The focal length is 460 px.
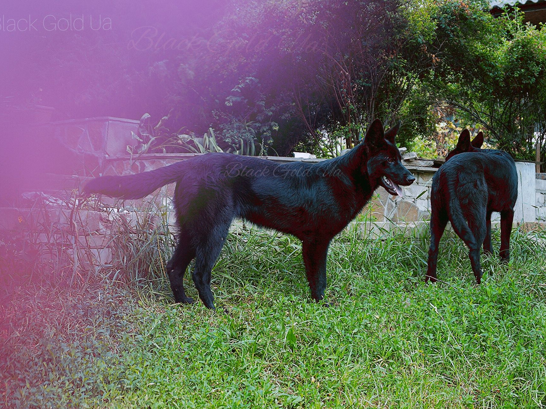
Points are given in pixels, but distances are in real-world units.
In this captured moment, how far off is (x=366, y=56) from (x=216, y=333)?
19.4 feet

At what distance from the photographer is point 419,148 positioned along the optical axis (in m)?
9.62

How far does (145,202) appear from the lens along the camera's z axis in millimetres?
4122

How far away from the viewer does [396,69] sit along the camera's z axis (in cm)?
771

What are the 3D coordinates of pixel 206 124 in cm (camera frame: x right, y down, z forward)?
(-105, -127, 727)

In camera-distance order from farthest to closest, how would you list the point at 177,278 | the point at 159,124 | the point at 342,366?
1. the point at 159,124
2. the point at 177,278
3. the point at 342,366

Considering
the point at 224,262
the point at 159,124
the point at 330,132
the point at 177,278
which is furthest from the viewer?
the point at 330,132

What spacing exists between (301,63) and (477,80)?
333cm

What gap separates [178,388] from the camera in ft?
7.17

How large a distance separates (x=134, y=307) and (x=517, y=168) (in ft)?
17.8

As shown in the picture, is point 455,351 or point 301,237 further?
point 301,237

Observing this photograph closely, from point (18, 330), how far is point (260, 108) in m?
5.45

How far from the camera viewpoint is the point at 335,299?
3593 millimetres

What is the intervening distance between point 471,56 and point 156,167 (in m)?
5.60

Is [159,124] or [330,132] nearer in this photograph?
[159,124]

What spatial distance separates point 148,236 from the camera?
3688 mm

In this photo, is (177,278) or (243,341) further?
(177,278)

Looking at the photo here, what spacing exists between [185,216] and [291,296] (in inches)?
36.3

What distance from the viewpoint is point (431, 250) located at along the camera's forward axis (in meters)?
4.01

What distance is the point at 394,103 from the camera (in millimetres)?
8127

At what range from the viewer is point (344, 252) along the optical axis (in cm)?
425

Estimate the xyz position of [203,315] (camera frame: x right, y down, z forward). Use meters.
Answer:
(-0.47, 0.75, 3.11)

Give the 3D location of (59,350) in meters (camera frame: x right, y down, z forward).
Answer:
(-1.09, 0.75, 2.36)
